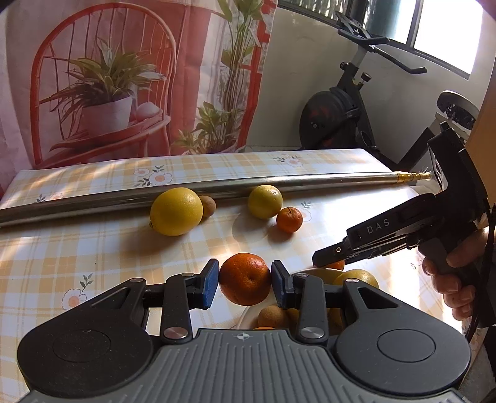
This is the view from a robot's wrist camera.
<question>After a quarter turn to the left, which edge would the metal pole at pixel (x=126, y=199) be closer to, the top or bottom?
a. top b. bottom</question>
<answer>b</answer>
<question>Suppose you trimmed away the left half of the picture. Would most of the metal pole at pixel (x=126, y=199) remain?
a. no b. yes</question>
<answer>a</answer>
